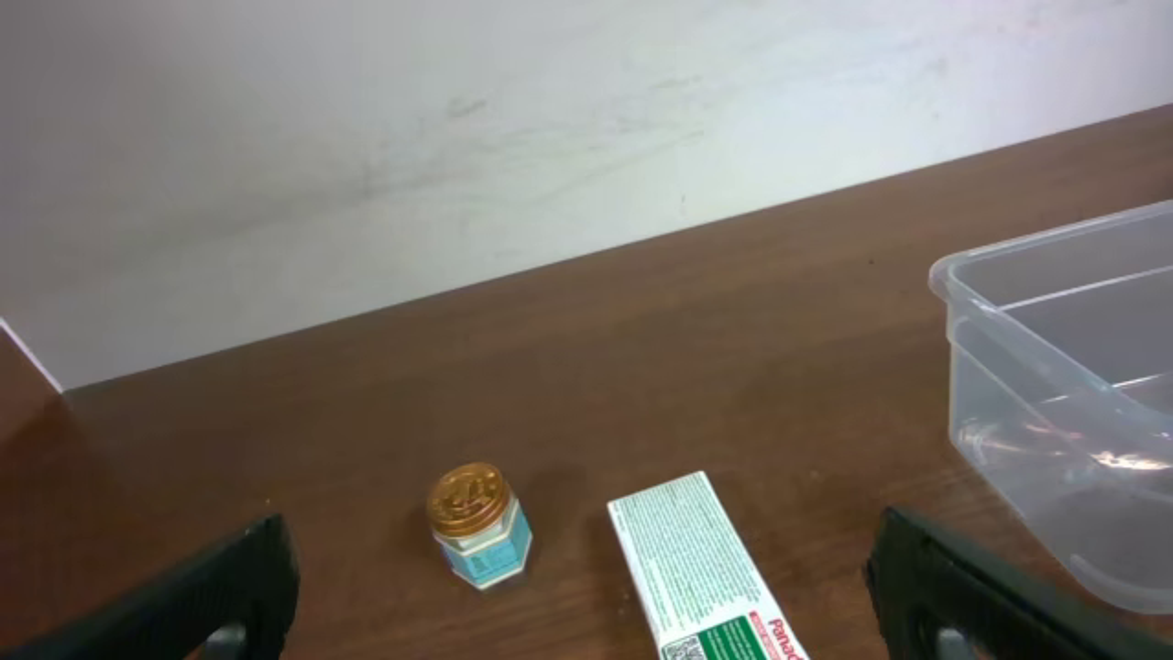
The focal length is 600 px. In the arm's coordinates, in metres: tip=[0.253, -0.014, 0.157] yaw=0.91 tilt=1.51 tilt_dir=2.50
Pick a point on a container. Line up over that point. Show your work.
Container: at (1056, 296)
Where the gripper would land: below the picture
Error right in the picture ~ 0.207 m
Error up in the picture ~ 0.188 m
Picture right, in the arm's axes = (cos(yaw), sin(yaw)) = (cos(0.91), sin(0.91)) = (0.614, 0.790)
Picture up, in the arm's axes = (-sin(yaw), cos(yaw)) = (-0.790, 0.614)
Move = error right * picture right + error up * picture up = 0.207 * (0.614, 0.790) + 0.188 * (-0.790, 0.614) = (-0.021, 0.279) m
New position = tip + move = (0.253, -0.014) + (-0.021, 0.279) = (0.232, 0.265) m
Length of the move = sqrt((-0.021)**2 + 0.279**2) = 0.280 m
Lined up to begin with (within 0.02 m)? 0.280 >= 0.02, so no
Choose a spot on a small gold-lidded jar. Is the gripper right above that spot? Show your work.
Small gold-lidded jar: at (482, 534)
Where the gripper would land: below the picture
Error right in the picture ~ -0.080 m
Error up in the picture ~ 0.127 m
Picture right, in the arm's axes = (cos(yaw), sin(yaw)) = (cos(0.91), sin(0.91)) = (0.614, 0.790)
Picture up, in the arm's axes = (-sin(yaw), cos(yaw)) = (-0.790, 0.614)
Move = error right * picture right + error up * picture up = -0.080 * (0.614, 0.790) + 0.127 * (-0.790, 0.614) = (-0.149, 0.015) m
New position = tip + move = (0.253, -0.014) + (-0.149, 0.015) = (0.104, 0.001) m
Length of the move = sqrt((-0.149)**2 + 0.015**2) = 0.150 m
Lined up (within 0.02 m)? 0.150 >= 0.02, so no
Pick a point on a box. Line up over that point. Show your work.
Box: at (710, 607)
Where the gripper would land: below the picture
Error right in the picture ~ 0.018 m
Error up in the picture ~ 0.078 m
Picture right, in the arm's axes = (cos(yaw), sin(yaw)) = (cos(0.91), sin(0.91)) = (0.614, 0.790)
Picture up, in the arm's axes = (-sin(yaw), cos(yaw)) = (-0.790, 0.614)
Move = error right * picture right + error up * picture up = 0.018 * (0.614, 0.790) + 0.078 * (-0.790, 0.614) = (-0.051, 0.062) m
New position = tip + move = (0.253, -0.014) + (-0.051, 0.062) = (0.202, 0.048) m
Length of the move = sqrt((-0.051)**2 + 0.062**2) = 0.080 m
Lined up to begin with (within 0.02 m)? 0.080 >= 0.02, so no
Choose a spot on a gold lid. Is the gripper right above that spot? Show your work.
Gold lid: at (470, 492)
Where the gripper would land: below the picture
Error right in the picture ~ -0.085 m
Error up in the picture ~ 0.144 m
Picture right, in the arm's axes = (cos(yaw), sin(yaw)) = (cos(0.91), sin(0.91)) = (0.614, 0.790)
Picture up, in the arm's axes = (-sin(yaw), cos(yaw)) = (-0.790, 0.614)
Move = error right * picture right + error up * picture up = -0.085 * (0.614, 0.790) + 0.144 * (-0.790, 0.614) = (-0.166, 0.021) m
New position = tip + move = (0.253, -0.014) + (-0.166, 0.021) = (0.087, 0.007) m
Length of the move = sqrt((-0.166)**2 + 0.021**2) = 0.167 m
Lined up (within 0.02 m)? 0.167 >= 0.02, so no
